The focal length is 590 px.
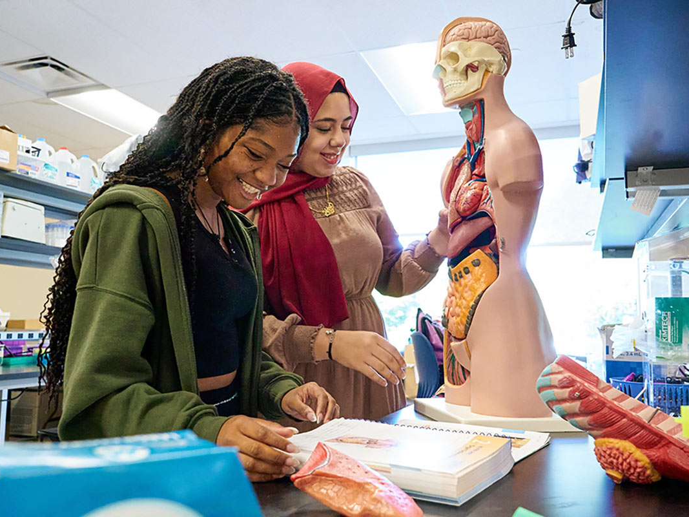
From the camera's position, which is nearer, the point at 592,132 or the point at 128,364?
the point at 128,364

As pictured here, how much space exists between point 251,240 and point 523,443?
0.64m

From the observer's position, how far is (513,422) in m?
1.23

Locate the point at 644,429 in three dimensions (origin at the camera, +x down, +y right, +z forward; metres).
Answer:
(0.23, 0.40, 0.79)

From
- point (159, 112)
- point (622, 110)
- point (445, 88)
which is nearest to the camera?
point (622, 110)

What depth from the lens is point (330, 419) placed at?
3.46ft

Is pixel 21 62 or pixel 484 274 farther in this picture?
pixel 21 62

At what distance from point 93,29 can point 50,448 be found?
3.89 meters

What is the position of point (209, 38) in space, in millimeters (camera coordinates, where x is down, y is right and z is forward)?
(-1419, -871, 3778)

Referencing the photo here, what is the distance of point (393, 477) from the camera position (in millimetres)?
725

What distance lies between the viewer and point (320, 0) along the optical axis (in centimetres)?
335

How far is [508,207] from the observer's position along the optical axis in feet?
4.33

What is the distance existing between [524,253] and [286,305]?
57 centimetres

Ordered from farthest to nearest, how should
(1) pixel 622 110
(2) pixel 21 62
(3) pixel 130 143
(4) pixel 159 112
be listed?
(4) pixel 159 112, (2) pixel 21 62, (3) pixel 130 143, (1) pixel 622 110

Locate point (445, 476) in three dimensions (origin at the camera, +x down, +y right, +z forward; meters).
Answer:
(0.25, 0.12, 0.68)

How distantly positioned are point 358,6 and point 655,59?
2849 millimetres

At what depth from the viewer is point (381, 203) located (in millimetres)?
1699

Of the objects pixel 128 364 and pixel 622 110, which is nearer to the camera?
pixel 128 364

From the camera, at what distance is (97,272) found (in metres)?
0.82

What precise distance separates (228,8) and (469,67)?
243cm

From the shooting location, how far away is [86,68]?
4130 mm

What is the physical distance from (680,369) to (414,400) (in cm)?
63

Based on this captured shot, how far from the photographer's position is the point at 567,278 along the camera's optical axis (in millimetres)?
5250
